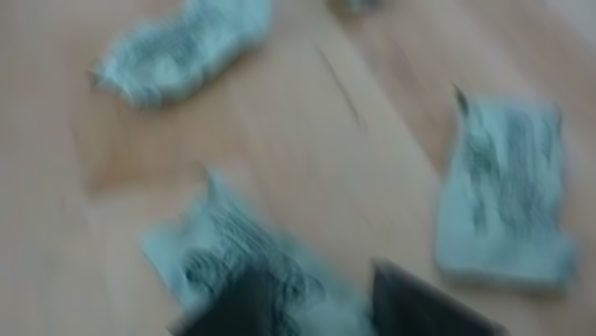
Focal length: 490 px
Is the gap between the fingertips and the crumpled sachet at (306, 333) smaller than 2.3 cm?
yes
